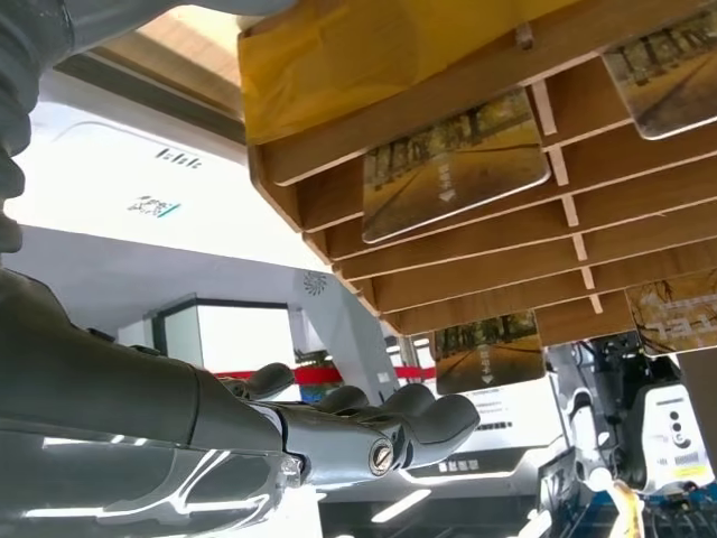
Depth to the spot at pixel [317, 196], please. [millimeters] 204 mm
Give me the range from the camera to the spot at pixel [666, 313]. [millimeters] 221 mm
Please tell me the depth of the spot at pixel [338, 247] as seen from the camera. [millimeters] 221 mm
If I drew a straight line from the spot at pixel [627, 241] to the spot at pixel [317, 196], how long would it be (millimeters)? 135 mm
